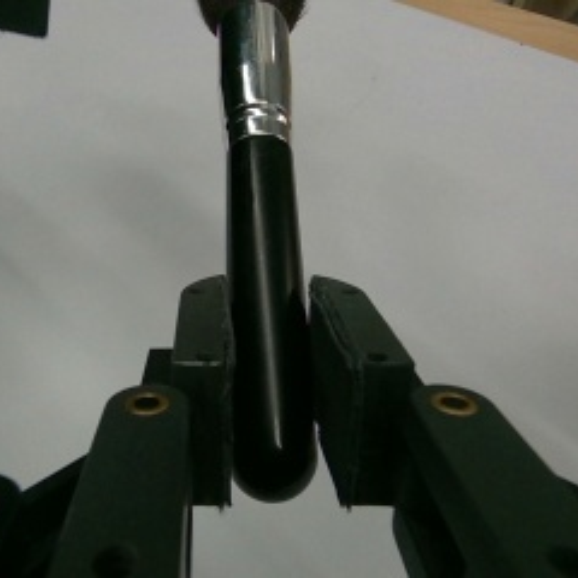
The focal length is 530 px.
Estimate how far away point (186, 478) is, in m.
0.058
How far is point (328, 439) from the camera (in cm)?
8.1
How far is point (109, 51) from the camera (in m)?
0.363
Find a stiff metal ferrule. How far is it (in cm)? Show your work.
Position in the image: (254, 27)
Endpoints: (221, 73), (289, 70)
Apparent size = √((289 - 221)² + (73 - 70)²) = 68 px
True size ≈ 1.6 cm
Distance = focal length · true size / apparent size = 530 · 1.6 / 68 = 12.5 cm
